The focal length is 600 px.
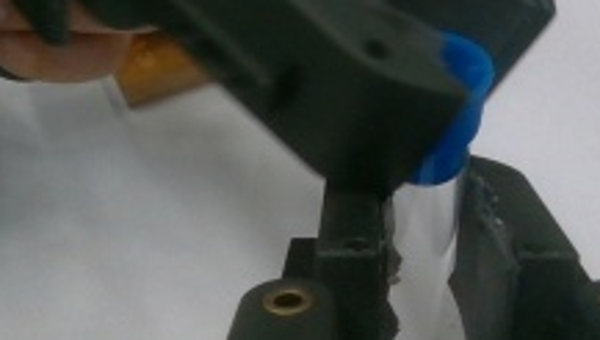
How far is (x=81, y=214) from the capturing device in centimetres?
26.8

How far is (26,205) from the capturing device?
0.899ft

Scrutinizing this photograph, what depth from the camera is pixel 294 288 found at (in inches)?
2.86

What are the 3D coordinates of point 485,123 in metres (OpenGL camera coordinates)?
(0.092, 0.023, -0.290)

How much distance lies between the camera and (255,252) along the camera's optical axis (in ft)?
0.811

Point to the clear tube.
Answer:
(424,225)

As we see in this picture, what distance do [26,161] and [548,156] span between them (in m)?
0.243

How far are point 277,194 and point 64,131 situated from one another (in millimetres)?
115

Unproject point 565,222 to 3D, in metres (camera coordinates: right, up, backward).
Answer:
(0.113, -0.022, -0.245)

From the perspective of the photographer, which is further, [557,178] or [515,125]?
[515,125]

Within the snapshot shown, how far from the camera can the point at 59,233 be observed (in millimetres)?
262

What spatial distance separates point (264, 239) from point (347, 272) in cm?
17.9

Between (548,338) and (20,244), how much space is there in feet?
0.777

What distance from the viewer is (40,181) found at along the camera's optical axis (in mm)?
284

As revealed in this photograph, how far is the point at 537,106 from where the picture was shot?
0.968 ft

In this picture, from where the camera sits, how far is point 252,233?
25.4 centimetres
